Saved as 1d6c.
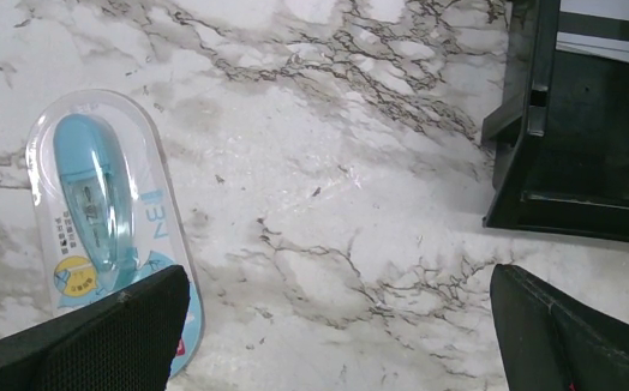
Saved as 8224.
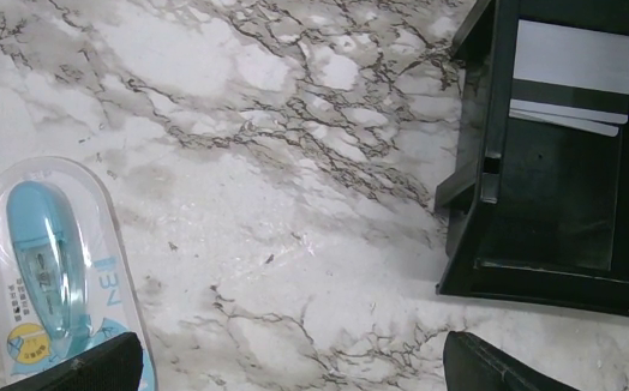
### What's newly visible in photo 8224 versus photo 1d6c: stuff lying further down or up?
up

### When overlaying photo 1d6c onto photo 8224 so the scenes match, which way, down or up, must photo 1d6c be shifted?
down

